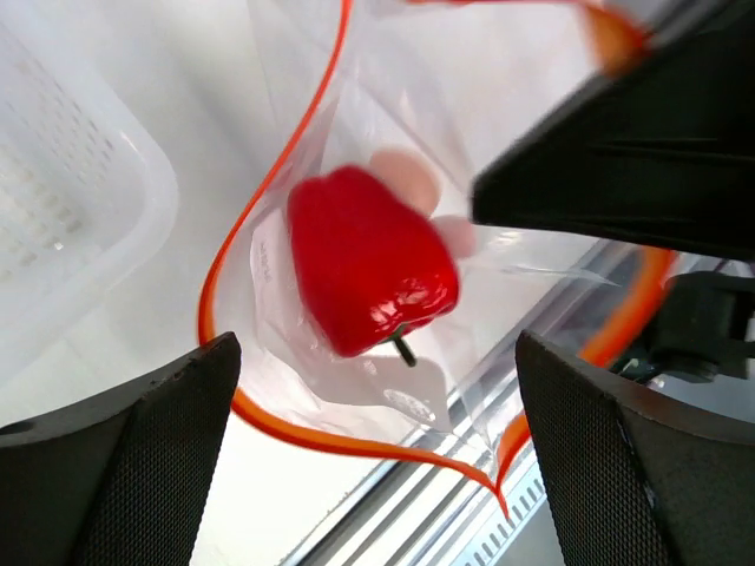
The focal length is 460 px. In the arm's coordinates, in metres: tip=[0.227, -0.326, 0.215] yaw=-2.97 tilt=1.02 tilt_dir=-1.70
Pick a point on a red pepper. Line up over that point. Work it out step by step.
Red pepper: at (372, 261)
Spot straight below the gripper: (257, 330)
Gap right in the picture ≈ 0.021 m
Gap up in the picture ≈ 0.033 m
Picture right, in the arm's axes = (cos(yaw), sin(yaw)) = (cos(-2.97), sin(-2.97)) = (-0.985, -0.171)
Picture up, in the arm's axes = (-sin(yaw), cos(yaw)) = (0.171, -0.985)
Move = gap right × picture right + gap up × picture up = 0.021 × (-0.985, -0.171) + 0.033 × (0.171, -0.985) = (-0.015, -0.036) m
New position = tip + move = (0.227, -0.326) + (-0.015, -0.036) = (0.212, -0.362) m
Length of the move = √((-0.015)² + (-0.036)²) = 0.039 m
Lined up before moving (within 0.02 m)? 0.039 ≥ 0.02, so no
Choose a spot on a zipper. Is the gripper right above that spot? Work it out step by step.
Zipper: at (205, 309)
Spot straight below the gripper: (257, 330)
Gap right in the picture ≈ -0.036 m
Gap up in the picture ≈ 0.015 m
Picture right, in the arm's axes = (cos(yaw), sin(yaw)) = (cos(-2.97), sin(-2.97)) = (-0.985, -0.171)
Picture up, in the arm's axes = (-sin(yaw), cos(yaw)) = (0.171, -0.985)
Move = gap right × picture right + gap up × picture up = -0.036 × (-0.985, -0.171) + 0.015 × (0.171, -0.985) = (0.038, -0.009) m
New position = tip + move = (0.227, -0.326) + (0.038, -0.009) = (0.265, -0.335) m
Length of the move = √(0.038² + (-0.009)²) = 0.039 m
Lined up (within 0.02 m)? 0.039 ≥ 0.02, so no
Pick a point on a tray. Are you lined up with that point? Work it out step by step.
Tray: at (59, 225)
Spot straight below the gripper: (257, 330)
Gap right in the picture ≈ -0.121 m
Gap up in the picture ≈ 0.067 m
Picture right, in the arm's axes = (cos(yaw), sin(yaw)) = (cos(-2.97), sin(-2.97)) = (-0.985, -0.171)
Picture up, in the arm's axes = (-sin(yaw), cos(yaw)) = (0.171, -0.985)
Move = gap right × picture right + gap up × picture up = -0.121 × (-0.985, -0.171) + 0.067 × (0.171, -0.985) = (0.131, -0.045) m
New position = tip + move = (0.227, -0.326) + (0.131, -0.045) = (0.358, -0.371) m
Length of the move = √(0.131² + (-0.045)²) = 0.139 m
Lined up (within 0.02 m)? 0.139 ≥ 0.02, so no
